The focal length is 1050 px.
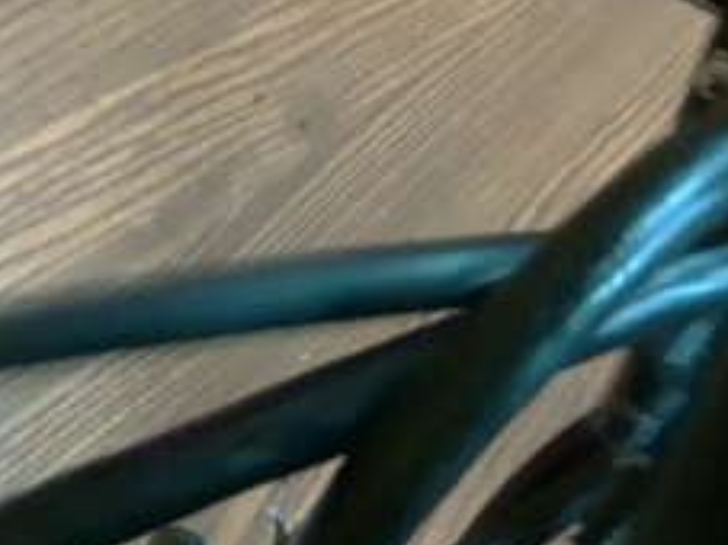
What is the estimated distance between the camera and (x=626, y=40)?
70.0 centimetres

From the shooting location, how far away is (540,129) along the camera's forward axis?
0.609 m

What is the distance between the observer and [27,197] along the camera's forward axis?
15.72 inches

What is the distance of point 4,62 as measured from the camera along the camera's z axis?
416mm

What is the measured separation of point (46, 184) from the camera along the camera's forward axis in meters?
0.407

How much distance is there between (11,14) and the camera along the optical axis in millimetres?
427

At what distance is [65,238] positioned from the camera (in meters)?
0.403

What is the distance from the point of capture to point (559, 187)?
23.55 inches

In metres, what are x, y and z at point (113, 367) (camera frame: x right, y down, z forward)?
(-0.097, 0.036, 0.395)

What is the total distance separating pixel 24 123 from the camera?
1.347ft
